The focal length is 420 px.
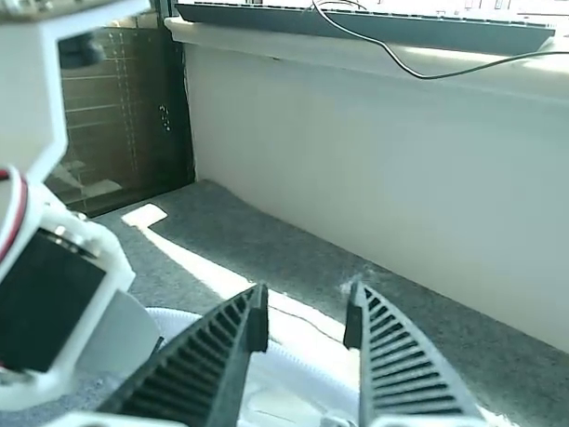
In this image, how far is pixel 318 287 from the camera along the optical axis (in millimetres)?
504

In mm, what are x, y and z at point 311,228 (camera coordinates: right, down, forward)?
(40, 22, 611)

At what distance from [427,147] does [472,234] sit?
0.105 meters

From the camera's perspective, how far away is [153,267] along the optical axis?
1.781 ft

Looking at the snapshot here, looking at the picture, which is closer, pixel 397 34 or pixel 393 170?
pixel 397 34

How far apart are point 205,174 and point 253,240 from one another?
20.9 centimetres

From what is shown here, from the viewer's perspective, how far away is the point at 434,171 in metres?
0.445

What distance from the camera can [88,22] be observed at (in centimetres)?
10.4

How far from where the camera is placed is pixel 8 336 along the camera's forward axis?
99mm

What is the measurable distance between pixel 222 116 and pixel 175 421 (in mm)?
614

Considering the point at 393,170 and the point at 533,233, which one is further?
the point at 393,170

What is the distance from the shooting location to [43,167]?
0.101 meters

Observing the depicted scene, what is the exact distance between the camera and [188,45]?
2.127 feet

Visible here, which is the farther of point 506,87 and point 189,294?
point 189,294

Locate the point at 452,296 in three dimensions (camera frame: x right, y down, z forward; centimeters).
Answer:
(19.7, 9.7, 48.5)

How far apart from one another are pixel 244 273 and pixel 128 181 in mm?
298

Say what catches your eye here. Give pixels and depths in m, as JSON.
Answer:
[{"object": "white wall", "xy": [437, 170], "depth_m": 0.441}]

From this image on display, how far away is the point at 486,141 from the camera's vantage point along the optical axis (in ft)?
1.297
